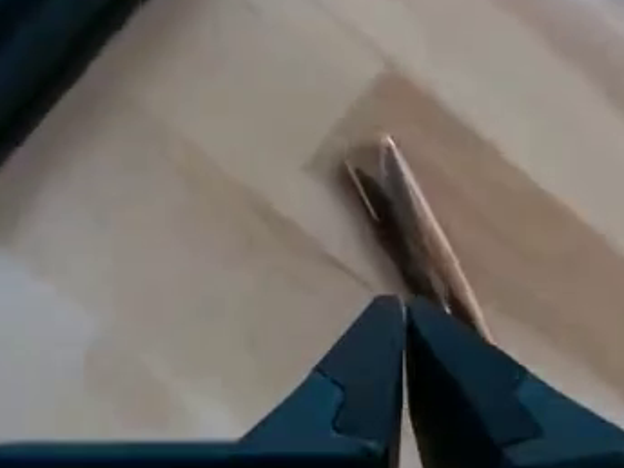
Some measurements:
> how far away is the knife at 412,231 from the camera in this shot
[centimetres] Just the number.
14.6
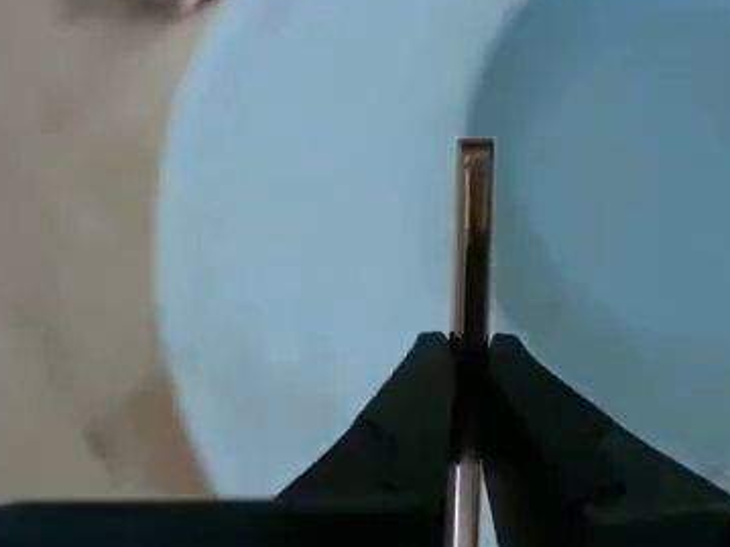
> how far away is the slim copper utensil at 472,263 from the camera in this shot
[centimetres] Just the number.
10.1
